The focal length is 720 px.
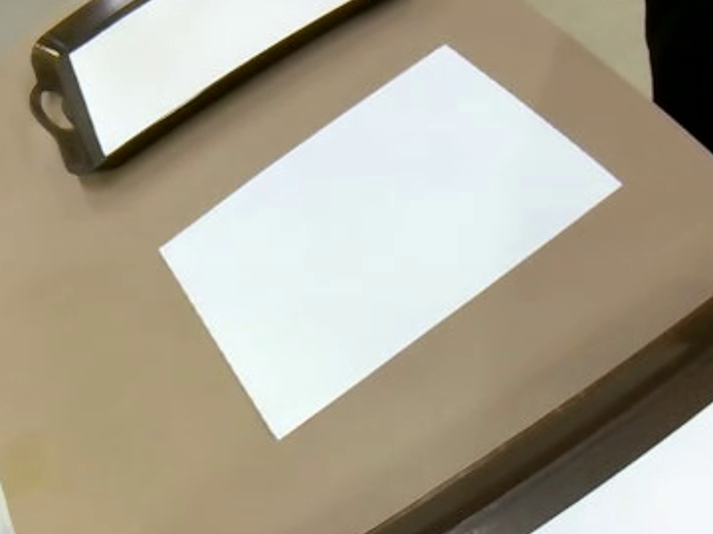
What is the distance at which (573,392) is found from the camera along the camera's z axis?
0.426 m

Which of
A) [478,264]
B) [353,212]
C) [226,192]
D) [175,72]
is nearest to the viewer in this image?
[478,264]

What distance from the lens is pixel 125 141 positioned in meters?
0.623

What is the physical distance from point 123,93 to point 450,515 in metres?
0.535

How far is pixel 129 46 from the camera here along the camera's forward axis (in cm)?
74.3

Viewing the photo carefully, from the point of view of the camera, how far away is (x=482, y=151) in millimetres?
539

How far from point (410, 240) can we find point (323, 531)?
21.3 cm

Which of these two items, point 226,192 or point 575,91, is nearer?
point 575,91

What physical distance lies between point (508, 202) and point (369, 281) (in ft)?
0.379

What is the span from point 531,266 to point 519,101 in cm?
15.2

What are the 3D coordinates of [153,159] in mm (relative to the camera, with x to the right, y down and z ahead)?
(-186, -103, 642)

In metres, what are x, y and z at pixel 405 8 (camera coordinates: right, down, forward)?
(0.046, -0.246, 0.649)

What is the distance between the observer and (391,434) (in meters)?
0.446

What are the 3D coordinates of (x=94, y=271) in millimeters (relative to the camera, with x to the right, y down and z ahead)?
(-227, 1, 593)

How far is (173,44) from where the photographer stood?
71.7cm

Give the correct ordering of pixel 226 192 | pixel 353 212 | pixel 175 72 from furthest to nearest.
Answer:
pixel 175 72 → pixel 226 192 → pixel 353 212

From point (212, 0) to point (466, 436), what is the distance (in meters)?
0.550

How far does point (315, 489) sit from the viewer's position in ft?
1.446

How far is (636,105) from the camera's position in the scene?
524 mm

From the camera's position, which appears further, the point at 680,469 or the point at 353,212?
the point at 353,212

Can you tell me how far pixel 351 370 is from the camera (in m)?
0.476

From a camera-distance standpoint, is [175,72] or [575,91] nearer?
[575,91]

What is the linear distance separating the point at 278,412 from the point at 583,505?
21.0cm
